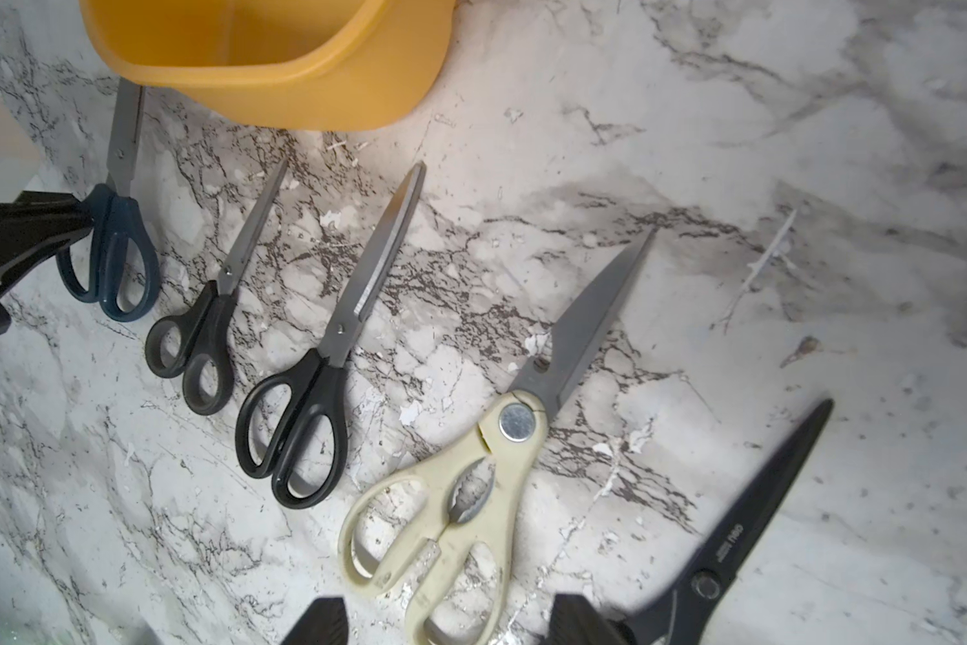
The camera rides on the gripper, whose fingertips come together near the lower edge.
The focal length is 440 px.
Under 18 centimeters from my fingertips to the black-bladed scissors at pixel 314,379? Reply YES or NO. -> YES
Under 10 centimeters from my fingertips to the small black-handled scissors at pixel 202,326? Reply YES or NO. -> NO
